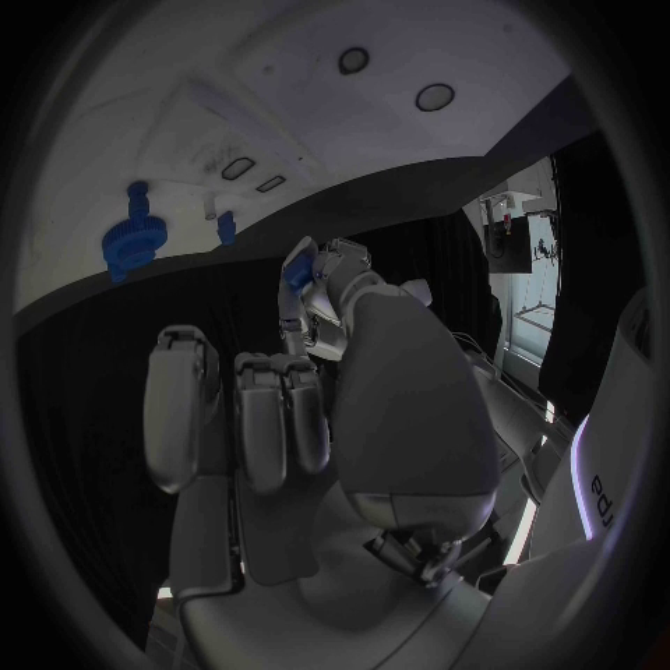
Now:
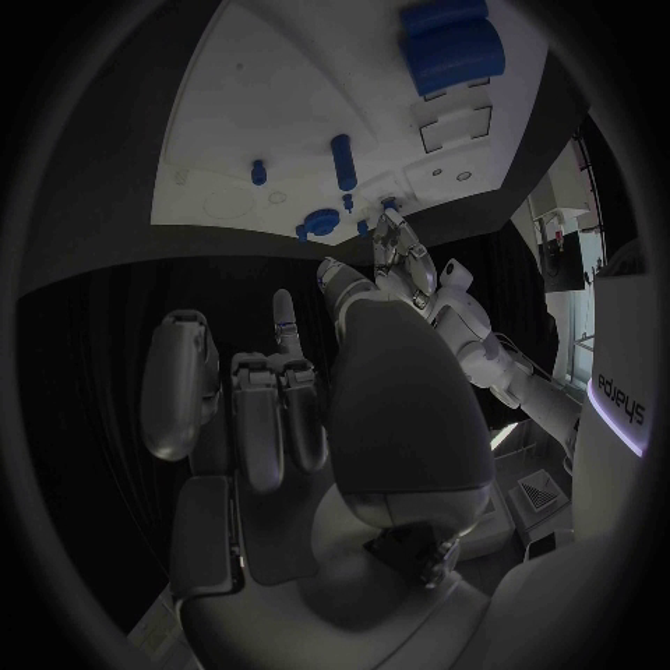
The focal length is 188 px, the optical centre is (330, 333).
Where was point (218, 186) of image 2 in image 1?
out of view
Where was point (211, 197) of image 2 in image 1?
out of view
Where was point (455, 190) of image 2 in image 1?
[407, 142]
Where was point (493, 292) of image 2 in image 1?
[435, 274]
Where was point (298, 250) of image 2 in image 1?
[158, 269]
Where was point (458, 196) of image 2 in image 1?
[410, 157]
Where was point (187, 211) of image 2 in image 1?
out of view
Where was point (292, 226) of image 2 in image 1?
[102, 261]
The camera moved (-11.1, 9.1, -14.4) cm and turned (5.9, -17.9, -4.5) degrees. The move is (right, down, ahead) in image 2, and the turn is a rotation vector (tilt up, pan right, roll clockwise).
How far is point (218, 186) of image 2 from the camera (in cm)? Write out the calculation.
Match in image 1: out of view, so can't triangulate
Depth by eye ≈ 15.0 cm
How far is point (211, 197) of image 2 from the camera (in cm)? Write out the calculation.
Match in image 1: out of view, so can't triangulate
Depth by eye ≈ 16.1 cm
